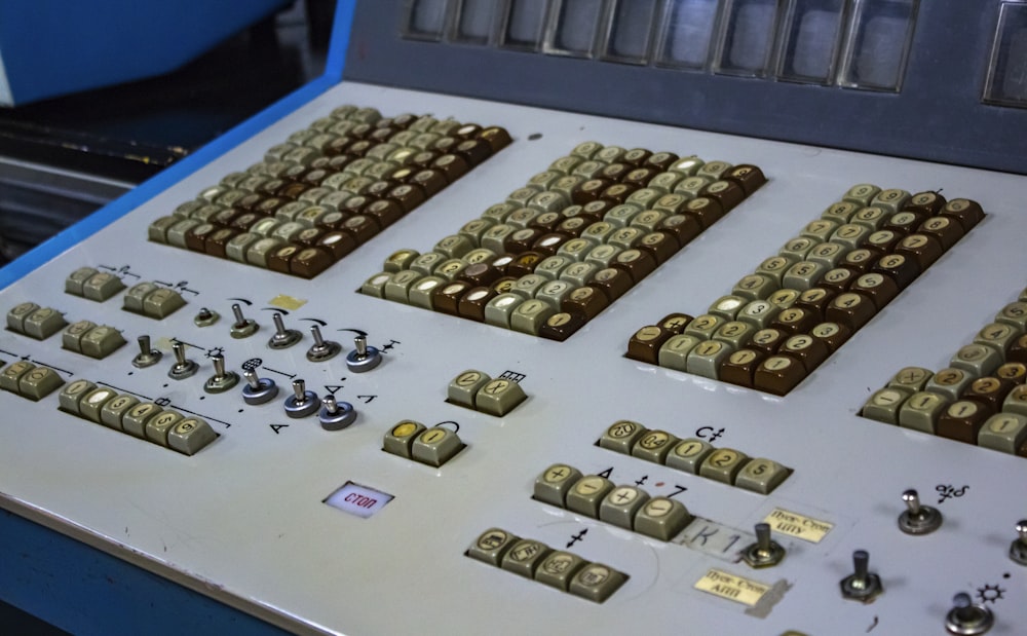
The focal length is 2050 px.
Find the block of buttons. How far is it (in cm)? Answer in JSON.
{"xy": [567, 240], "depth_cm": 115.0}
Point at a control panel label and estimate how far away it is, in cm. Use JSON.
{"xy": [732, 587], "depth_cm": 86.7}
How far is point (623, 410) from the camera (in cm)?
99.6
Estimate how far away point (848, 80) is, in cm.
118.2
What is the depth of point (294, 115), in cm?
143.5
